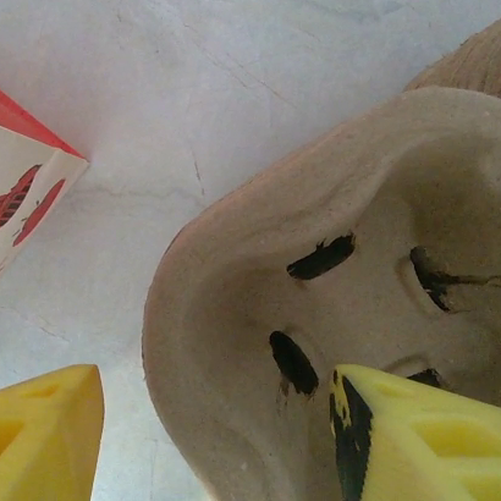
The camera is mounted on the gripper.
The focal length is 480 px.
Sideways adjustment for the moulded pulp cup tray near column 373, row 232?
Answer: right by 4.7 cm
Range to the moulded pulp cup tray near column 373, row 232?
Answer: 14.2 cm
